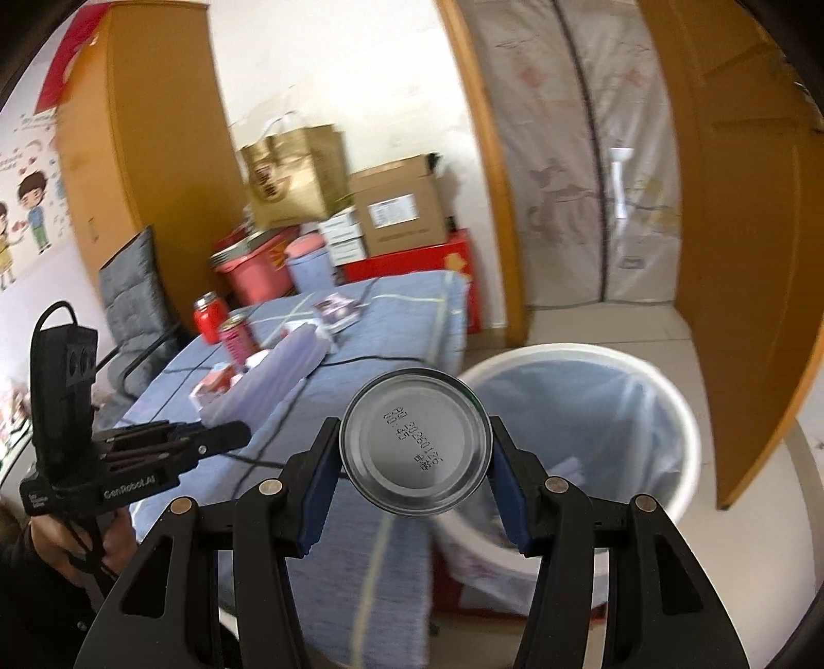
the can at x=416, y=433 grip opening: 0.052 m
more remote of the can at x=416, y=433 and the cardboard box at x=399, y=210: The cardboard box
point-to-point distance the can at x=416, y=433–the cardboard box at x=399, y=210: 0.851 m
